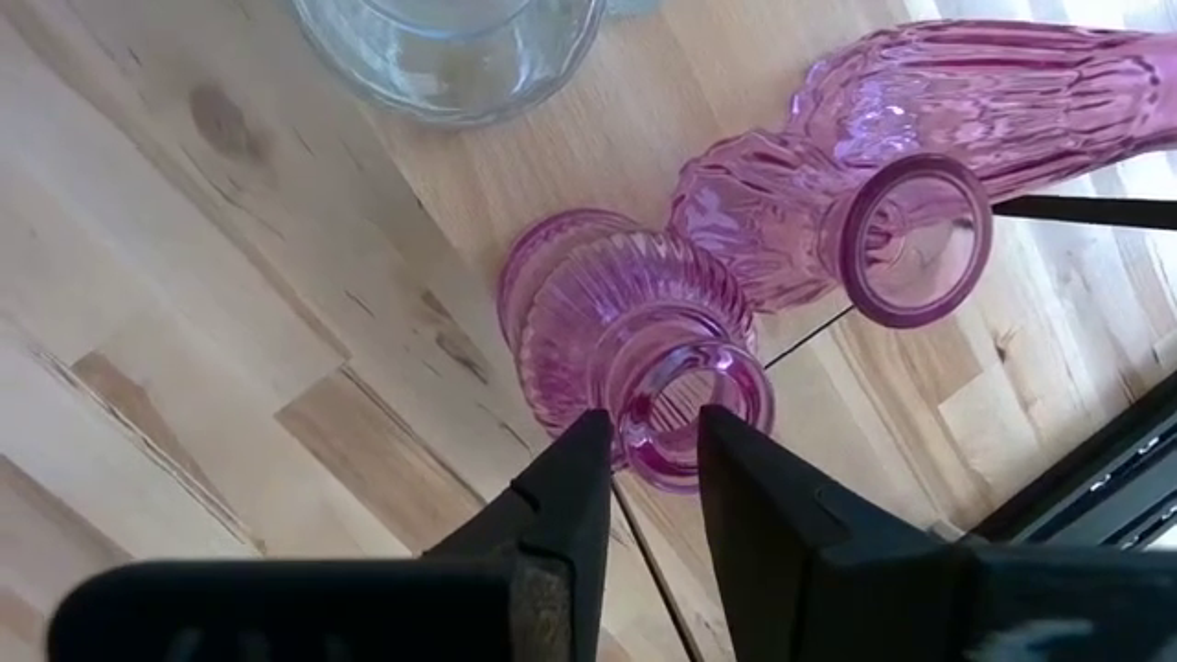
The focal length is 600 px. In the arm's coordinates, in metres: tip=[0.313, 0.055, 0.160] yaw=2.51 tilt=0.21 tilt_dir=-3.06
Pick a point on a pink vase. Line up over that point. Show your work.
Pink vase: pixel (622, 304)
Where the gripper would land: (648, 419)
Error right in the picture ≈ -0.001 m
Error up in the picture ≈ 0.018 m
Picture right, in the arm's axes = (cos(yaw), sin(yaw)) = (cos(2.51), sin(2.51)) = (-0.807, 0.590)
Picture up, in the arm's axes = (-sin(yaw), cos(yaw)) = (-0.590, -0.807)
Move = error right × picture right + error up × picture up = -0.001 × (-0.807, 0.590) + 0.018 × (-0.590, -0.807) = (-0.010, -0.015) m
Goal = tip + move = (0.313, 0.055) + (-0.010, -0.015) = (0.303, 0.040) m
Distance to move = √((-0.010)² + (-0.015)²) = 0.018 m
Lined up to begin with (within 0.02 m)? 0.018 < 0.02, so yes
